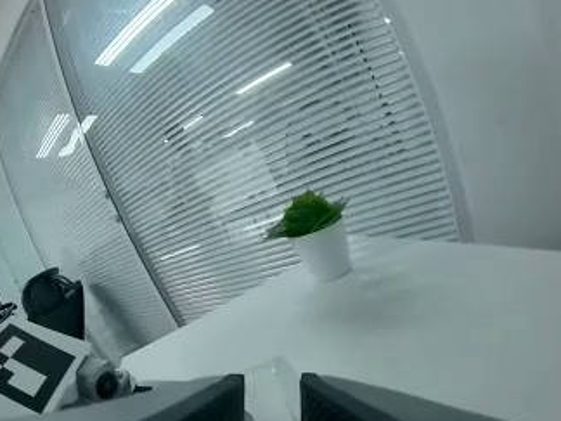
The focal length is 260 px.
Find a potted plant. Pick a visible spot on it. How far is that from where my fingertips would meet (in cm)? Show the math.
Where the fingertips would meet: at (255, 367), depth ~ 10.7 cm
Potted plant: at (312, 222), depth ~ 42.9 cm
Ahead = object depth - fingertip depth = 42.9 - 10.7 = 32.2 cm
Right of the fingertips ~ 7.5 cm
Down from the fingertips ~ -8.9 cm
Straight-line distance = sqrt(ahead**2 + right**2 + down**2) = sqrt(32.2**2 + 7.5**2 + (-8.9)**2) = 34.2 cm
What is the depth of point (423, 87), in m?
0.483
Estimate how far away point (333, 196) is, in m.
0.675
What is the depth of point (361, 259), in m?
0.498
